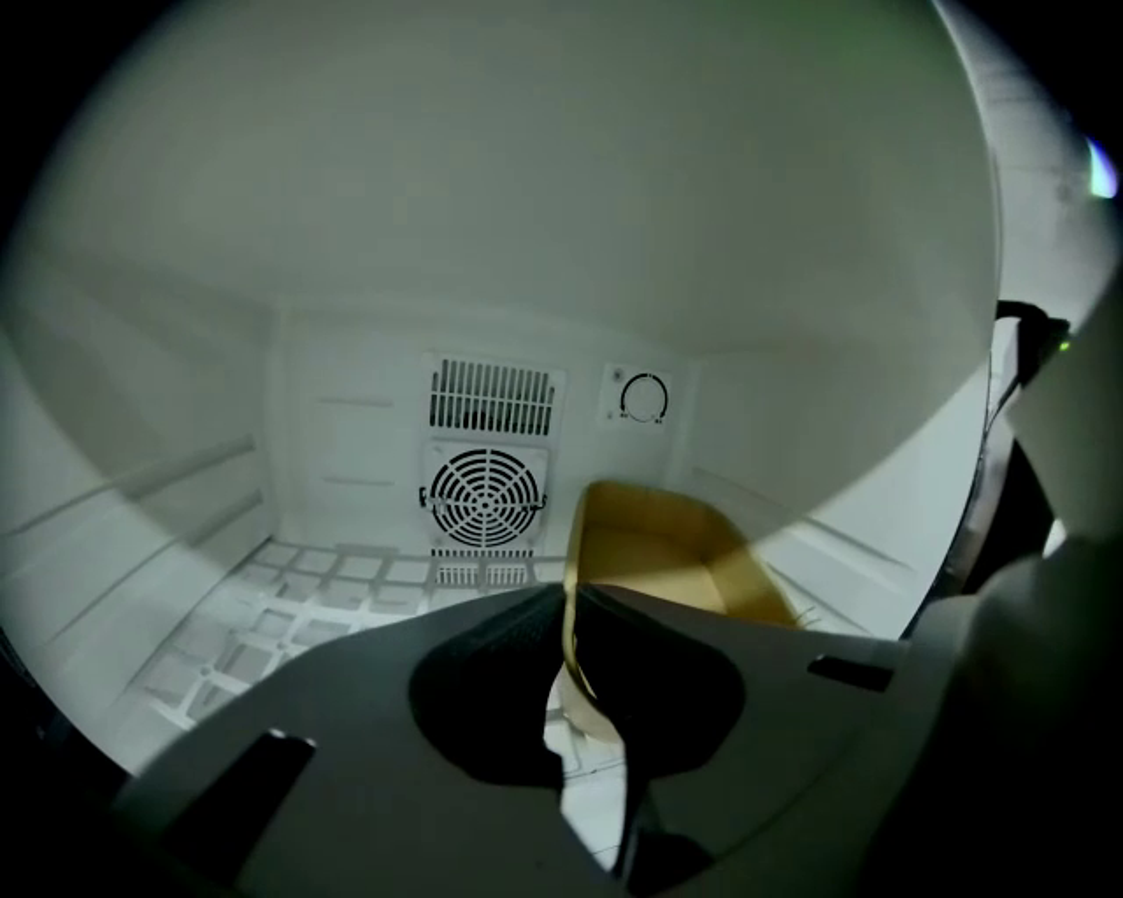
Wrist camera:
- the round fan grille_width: 0.085 metres
